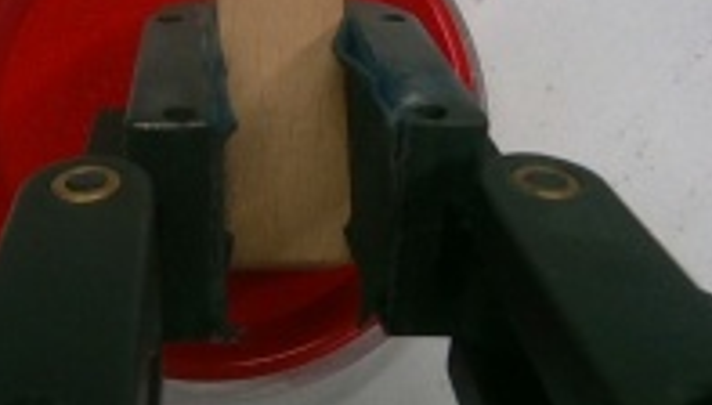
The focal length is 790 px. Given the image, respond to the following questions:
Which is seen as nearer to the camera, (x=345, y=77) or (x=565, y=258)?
(x=565, y=258)

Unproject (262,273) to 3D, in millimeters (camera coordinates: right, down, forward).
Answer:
(-12, 9, 100)

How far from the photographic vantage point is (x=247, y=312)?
105 millimetres

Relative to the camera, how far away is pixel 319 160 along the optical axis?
101 mm

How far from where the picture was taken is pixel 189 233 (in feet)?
0.270

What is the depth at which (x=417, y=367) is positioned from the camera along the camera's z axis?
12.4cm

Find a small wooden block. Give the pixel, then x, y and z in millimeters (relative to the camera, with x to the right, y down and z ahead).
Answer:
[283, 121], at (-9, -10, 100)

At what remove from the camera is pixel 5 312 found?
0.058 m

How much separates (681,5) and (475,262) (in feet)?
0.265

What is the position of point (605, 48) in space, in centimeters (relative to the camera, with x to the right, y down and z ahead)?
(4.1, -2.6, 13.7)

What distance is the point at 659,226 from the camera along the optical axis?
0.134m

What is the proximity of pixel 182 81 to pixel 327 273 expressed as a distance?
32 mm

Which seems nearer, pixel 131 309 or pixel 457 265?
pixel 131 309

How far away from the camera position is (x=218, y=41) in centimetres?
9.8

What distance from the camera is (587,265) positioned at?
71mm

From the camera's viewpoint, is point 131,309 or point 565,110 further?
point 565,110

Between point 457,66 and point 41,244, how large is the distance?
0.069 metres

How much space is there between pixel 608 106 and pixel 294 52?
60mm
